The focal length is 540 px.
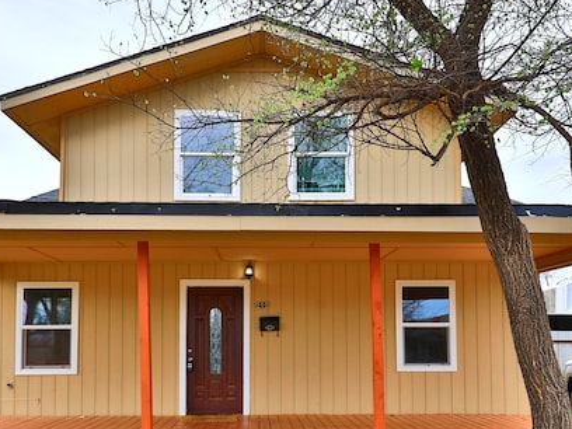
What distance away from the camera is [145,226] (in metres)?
4.97

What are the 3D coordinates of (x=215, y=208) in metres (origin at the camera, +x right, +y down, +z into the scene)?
(-0.65, -0.05, 4.98)

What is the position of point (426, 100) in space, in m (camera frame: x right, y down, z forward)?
(1.15, -0.93, 4.51)

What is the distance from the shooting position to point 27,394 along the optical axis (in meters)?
7.17

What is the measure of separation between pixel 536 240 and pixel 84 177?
17.8ft

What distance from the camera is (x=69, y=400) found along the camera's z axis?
7159mm

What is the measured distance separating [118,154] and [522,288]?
5181mm

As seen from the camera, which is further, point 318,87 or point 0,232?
point 0,232

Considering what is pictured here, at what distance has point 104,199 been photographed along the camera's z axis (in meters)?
6.99

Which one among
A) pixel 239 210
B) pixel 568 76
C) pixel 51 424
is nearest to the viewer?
pixel 568 76

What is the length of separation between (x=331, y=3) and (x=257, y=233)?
224 cm

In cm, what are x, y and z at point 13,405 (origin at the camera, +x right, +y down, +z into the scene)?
(-367, 258, 714)

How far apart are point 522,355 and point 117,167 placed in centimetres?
527

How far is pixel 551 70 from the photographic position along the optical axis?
412cm

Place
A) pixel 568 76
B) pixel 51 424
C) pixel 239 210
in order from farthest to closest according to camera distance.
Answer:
pixel 51 424 > pixel 239 210 > pixel 568 76

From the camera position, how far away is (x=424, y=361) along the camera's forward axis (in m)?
7.43

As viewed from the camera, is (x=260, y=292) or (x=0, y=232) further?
(x=260, y=292)

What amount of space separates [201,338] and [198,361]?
11.8 inches

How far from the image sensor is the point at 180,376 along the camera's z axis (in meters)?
7.17

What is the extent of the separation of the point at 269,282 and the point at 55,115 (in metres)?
3.64

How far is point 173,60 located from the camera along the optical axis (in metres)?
6.87

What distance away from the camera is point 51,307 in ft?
24.1
